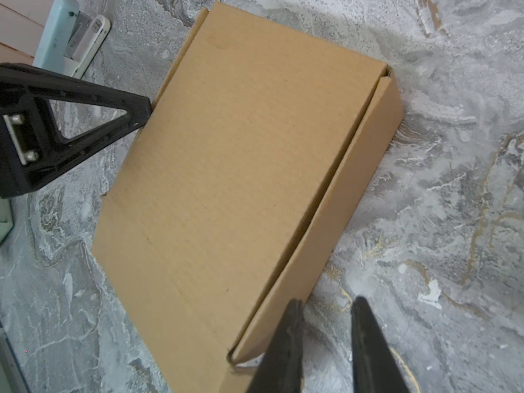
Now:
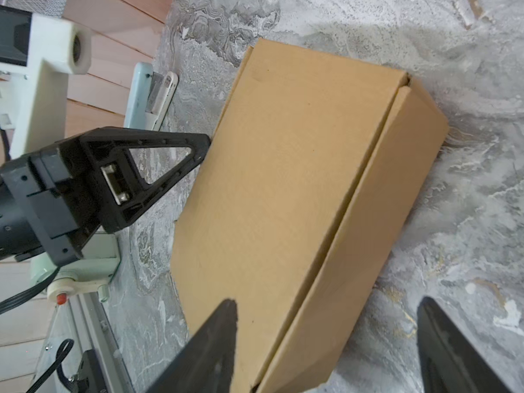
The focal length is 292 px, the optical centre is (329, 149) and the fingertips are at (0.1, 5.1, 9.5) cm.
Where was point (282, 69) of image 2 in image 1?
[249, 40]
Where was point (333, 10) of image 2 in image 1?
out of view
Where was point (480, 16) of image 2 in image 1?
[438, 28]
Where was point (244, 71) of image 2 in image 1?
[199, 34]
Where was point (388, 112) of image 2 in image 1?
[371, 97]
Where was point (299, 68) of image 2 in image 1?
[271, 42]
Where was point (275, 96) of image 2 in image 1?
[238, 65]
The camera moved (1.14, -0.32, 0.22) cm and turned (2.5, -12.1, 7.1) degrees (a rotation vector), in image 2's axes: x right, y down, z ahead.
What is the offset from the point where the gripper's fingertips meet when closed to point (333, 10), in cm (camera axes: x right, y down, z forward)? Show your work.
In image 1: out of view, so can't triangulate
Depth ≈ 25.6 cm
Right of the camera ≈ 0.4 cm
Down from the camera ≈ -11.4 cm
Offset = (right, down, depth) - fingertips = (0.4, -11.4, 25.6) - (0.1, 5.1, 9.5) = (0.3, -16.5, 16.1) cm
Would the fingertips close on that exact spot? no
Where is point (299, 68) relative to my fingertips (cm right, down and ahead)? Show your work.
In image 1: (271, 42)
Lens distortion: small, but non-square pixels can throw off triangulation
Depth ≈ 17.2 cm
Right of the camera ≈ -1.7 cm
Down from the camera ≈ -4.4 cm
Offset = (right, down, depth) - fingertips = (-1.7, -4.4, 17.2) - (0.1, 5.1, 9.5) = (-1.8, -9.5, 7.7) cm
Would the fingertips close on that exact spot? no
